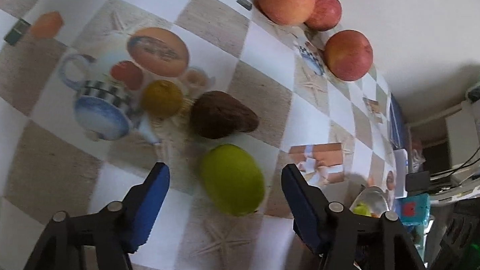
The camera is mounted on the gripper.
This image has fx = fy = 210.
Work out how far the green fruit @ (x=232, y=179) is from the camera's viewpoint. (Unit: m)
0.118 meters
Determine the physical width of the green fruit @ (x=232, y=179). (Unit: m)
0.036 meters
